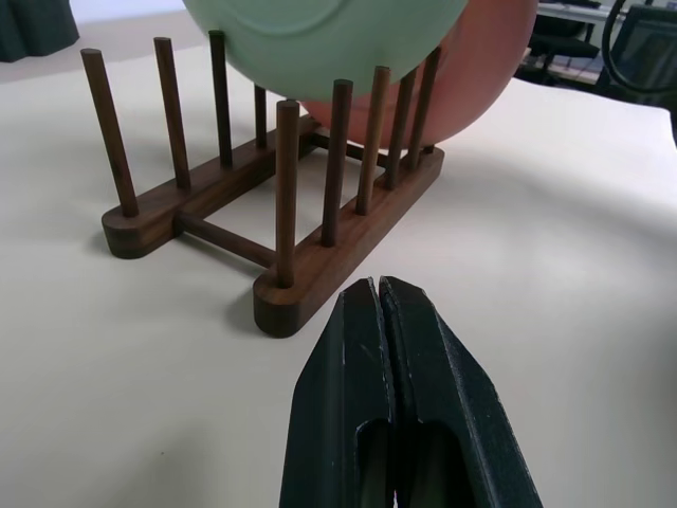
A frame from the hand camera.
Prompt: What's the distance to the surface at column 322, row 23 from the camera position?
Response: Estimated at 20.2 cm.

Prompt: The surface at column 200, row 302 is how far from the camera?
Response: Depth: 19.9 cm.

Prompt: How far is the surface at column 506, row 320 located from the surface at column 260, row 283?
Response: They're about 12.2 cm apart.

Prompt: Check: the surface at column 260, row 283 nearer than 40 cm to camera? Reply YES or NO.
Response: YES

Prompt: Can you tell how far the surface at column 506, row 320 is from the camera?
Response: It's about 20.9 cm away.

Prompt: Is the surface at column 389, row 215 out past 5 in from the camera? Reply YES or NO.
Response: YES

